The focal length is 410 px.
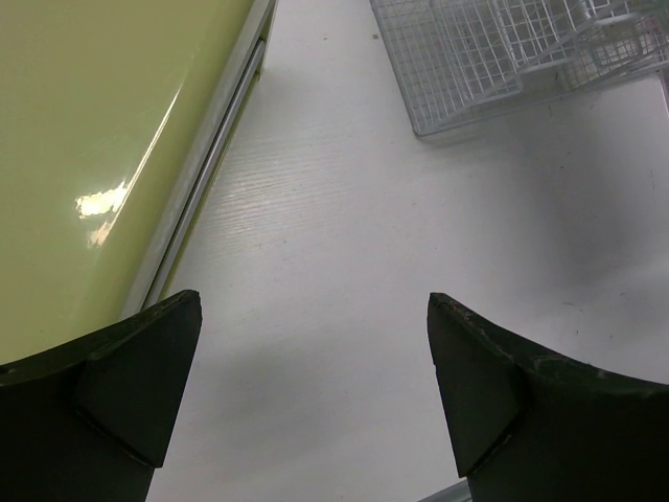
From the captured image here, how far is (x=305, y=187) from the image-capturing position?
40.5cm

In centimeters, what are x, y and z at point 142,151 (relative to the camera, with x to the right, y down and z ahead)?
(-8.0, -4.5, 17.7)

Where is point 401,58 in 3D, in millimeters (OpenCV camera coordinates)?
(81, -211, 437)

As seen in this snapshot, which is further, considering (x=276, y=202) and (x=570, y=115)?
(x=570, y=115)

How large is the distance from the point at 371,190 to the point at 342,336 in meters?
0.150

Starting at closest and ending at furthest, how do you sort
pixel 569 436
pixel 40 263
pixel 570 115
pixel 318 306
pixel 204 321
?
1. pixel 569 436
2. pixel 40 263
3. pixel 204 321
4. pixel 318 306
5. pixel 570 115

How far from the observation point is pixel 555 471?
6.8 cm

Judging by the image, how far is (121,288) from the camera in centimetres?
17.7

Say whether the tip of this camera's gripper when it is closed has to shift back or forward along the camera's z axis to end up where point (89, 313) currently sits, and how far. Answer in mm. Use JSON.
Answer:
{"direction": "forward", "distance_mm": 21}

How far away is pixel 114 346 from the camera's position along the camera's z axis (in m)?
0.092

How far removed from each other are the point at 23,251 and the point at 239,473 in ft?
0.969

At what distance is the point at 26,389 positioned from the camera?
6.4cm

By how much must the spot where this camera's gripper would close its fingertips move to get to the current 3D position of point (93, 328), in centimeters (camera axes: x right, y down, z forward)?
(-9.3, 1.4, 2.2)

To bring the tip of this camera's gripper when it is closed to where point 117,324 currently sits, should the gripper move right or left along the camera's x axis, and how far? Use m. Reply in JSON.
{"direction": "left", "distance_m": 0.050}

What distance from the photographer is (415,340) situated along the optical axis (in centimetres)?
42.5

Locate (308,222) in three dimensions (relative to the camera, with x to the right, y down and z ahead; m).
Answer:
(-0.017, -0.032, 0.404)

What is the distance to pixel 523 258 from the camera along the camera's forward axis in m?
0.465

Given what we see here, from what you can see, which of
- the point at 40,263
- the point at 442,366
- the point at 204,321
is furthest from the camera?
the point at 204,321

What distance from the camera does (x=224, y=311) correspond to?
14.92 inches

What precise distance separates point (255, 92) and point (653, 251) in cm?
52.3

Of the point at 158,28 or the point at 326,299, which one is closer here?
the point at 158,28

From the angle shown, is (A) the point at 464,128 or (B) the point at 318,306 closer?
(B) the point at 318,306

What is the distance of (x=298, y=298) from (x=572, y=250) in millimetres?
334

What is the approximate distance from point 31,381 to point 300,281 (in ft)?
1.091

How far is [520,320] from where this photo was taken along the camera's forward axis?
46.0 cm

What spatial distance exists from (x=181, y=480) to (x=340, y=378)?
0.553ft

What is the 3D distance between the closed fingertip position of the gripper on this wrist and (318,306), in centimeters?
25.4
